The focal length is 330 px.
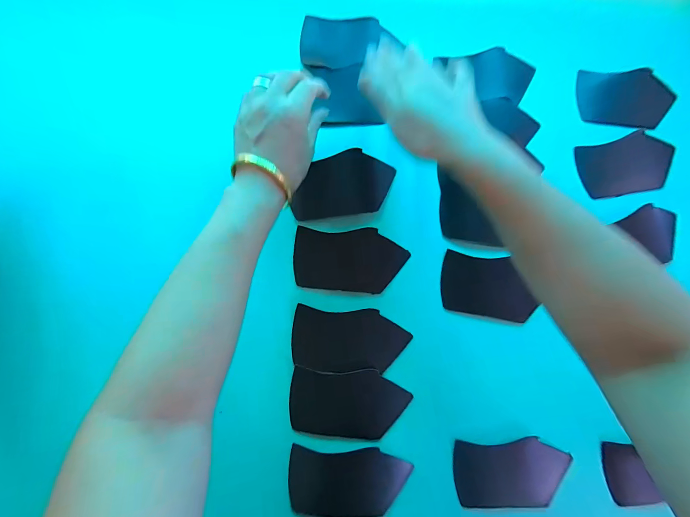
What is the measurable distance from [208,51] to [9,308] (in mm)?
529

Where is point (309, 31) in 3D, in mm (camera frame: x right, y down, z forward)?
(-45, -290, 426)

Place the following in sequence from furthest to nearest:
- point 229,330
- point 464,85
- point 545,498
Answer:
1. point 545,498
2. point 464,85
3. point 229,330

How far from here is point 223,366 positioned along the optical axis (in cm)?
26.0

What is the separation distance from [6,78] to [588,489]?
2.960 ft

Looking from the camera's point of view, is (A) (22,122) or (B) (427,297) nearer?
(B) (427,297)

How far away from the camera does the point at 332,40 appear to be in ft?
1.395

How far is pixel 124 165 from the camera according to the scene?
58.1 centimetres

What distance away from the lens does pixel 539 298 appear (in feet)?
0.928

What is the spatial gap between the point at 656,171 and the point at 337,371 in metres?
0.474

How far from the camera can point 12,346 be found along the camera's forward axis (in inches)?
17.96

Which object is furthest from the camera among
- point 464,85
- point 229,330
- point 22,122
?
point 22,122

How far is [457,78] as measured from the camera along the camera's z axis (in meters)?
0.331

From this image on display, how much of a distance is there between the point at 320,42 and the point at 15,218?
0.490 metres

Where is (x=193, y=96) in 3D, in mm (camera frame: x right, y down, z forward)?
(-288, -309, 635)

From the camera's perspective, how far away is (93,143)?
0.542 metres

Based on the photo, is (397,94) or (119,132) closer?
(397,94)

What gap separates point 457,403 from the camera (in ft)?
1.237

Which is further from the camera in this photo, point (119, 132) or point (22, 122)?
point (119, 132)

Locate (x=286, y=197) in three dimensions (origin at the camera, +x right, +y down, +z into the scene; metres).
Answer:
(-0.055, -0.057, 0.314)

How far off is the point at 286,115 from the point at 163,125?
0.447 m

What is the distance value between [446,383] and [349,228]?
0.208 meters

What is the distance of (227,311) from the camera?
0.877 ft
